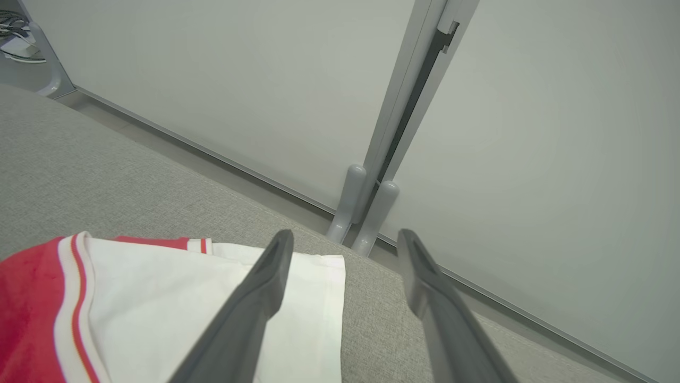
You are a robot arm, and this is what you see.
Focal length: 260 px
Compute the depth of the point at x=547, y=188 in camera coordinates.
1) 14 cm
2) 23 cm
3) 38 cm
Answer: 3
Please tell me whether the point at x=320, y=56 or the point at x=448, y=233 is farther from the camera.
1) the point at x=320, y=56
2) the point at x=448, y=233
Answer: 2
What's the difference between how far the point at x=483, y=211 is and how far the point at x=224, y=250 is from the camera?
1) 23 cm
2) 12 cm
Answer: 1
